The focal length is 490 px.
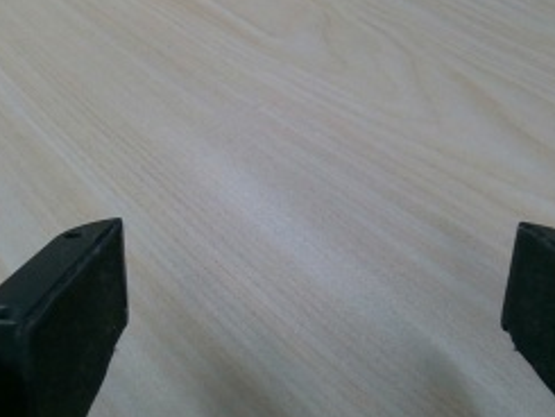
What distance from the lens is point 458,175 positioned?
0.151 meters

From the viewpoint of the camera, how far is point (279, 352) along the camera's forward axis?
0.124m

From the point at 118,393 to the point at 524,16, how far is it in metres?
0.193

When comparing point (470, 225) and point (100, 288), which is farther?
point (470, 225)

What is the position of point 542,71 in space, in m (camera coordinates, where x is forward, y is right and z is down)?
(0.174, 0.093, -0.048)

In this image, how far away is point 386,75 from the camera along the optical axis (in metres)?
0.176

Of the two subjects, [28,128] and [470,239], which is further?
[28,128]

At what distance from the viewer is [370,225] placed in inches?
5.61

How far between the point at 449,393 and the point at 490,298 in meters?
0.028

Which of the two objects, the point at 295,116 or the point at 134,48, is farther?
the point at 134,48

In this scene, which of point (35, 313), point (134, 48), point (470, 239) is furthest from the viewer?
point (134, 48)

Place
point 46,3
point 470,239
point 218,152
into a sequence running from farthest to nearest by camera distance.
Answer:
point 46,3 > point 218,152 > point 470,239

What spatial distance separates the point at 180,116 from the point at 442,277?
9.9 cm

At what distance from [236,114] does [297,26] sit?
0.051 meters

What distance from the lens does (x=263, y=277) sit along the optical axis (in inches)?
5.32

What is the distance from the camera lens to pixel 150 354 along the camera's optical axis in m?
0.124

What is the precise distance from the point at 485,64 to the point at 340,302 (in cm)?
10.7

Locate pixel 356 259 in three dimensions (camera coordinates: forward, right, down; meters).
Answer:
(0.137, 0.022, 0.014)

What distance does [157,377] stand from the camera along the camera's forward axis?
12.1 centimetres

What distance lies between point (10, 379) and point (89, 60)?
155mm

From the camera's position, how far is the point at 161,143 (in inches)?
6.42

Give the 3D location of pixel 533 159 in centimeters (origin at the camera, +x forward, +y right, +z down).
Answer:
(15.3, 7.9, -1.5)

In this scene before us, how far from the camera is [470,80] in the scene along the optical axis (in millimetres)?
173
